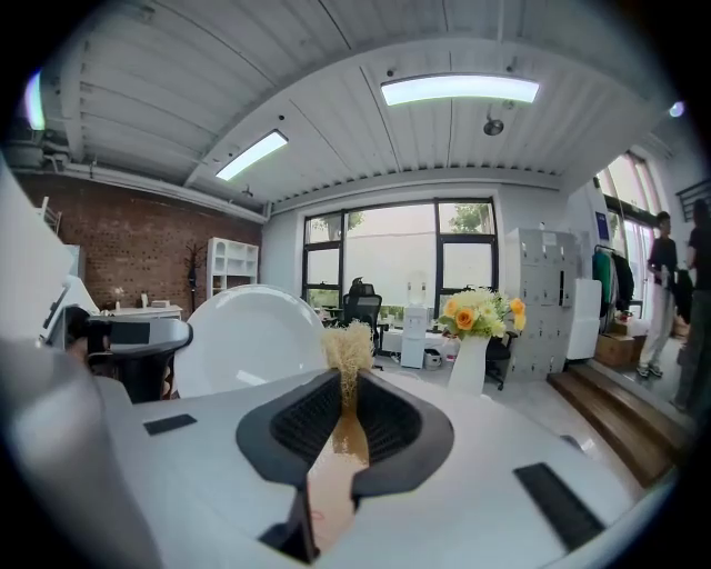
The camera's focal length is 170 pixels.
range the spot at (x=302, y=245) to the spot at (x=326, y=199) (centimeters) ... 106
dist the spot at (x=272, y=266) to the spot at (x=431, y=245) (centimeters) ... 317
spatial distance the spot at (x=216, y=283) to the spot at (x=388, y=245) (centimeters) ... 327
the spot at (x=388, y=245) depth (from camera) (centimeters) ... 277
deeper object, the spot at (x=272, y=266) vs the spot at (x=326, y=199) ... spot at (x=272, y=266)
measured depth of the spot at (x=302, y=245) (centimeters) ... 339
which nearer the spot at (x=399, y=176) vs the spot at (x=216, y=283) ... spot at (x=399, y=176)
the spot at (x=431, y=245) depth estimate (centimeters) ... 245
